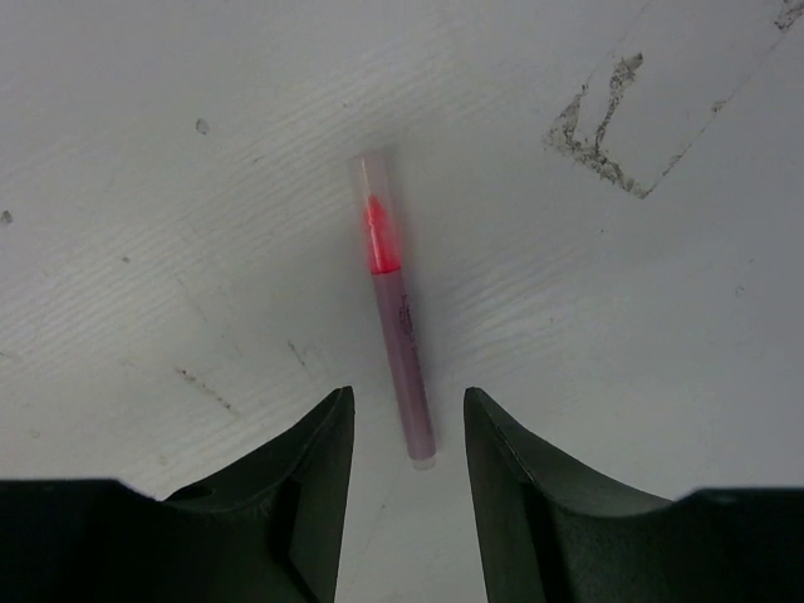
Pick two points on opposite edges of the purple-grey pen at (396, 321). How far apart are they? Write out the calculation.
True size ≈ 12.5 cm
Endpoints: (365, 153), (424, 468)
Apparent size = sqrt((424 - 365)^2 + (468 - 153)^2) = 320 px
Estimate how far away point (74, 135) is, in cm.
16.2
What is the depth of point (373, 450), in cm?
20.0
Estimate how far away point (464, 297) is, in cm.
18.5
